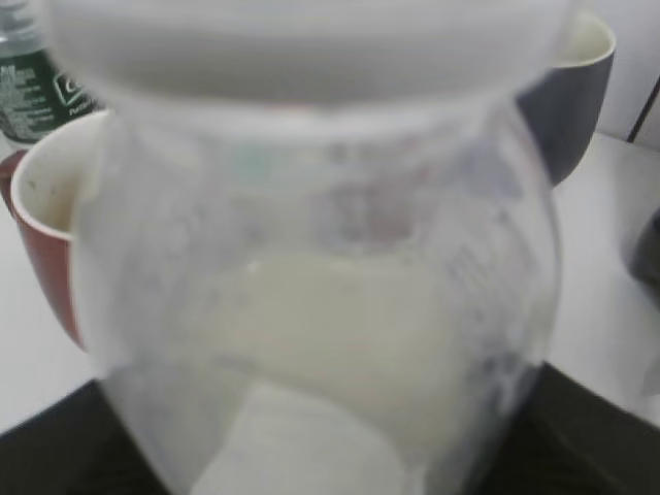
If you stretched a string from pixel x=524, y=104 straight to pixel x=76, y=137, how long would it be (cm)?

About 20.0 centimeters, straight-line.

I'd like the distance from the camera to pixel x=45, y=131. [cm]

I'd say 27.2 centimeters.

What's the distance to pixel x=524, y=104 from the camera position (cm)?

24.9 centimeters.

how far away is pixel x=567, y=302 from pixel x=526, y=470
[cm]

~19.1 centimeters

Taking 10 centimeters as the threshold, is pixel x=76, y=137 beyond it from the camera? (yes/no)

Yes

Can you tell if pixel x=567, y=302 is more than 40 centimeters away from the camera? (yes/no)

No

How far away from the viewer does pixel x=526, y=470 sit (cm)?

Its depth is about 6.8 centimeters.

